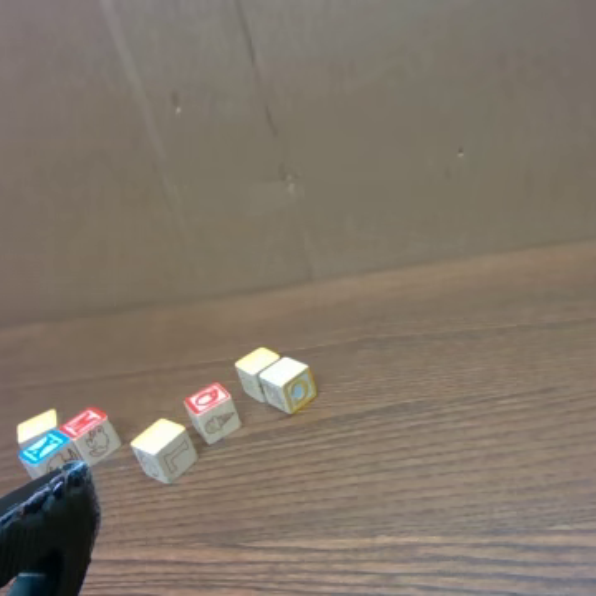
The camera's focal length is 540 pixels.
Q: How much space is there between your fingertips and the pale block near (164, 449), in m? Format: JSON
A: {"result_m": 0.321}
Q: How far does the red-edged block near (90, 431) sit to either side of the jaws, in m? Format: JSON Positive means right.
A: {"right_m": -0.207}
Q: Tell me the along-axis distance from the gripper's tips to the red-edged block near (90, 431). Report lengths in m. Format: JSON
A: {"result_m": 0.262}
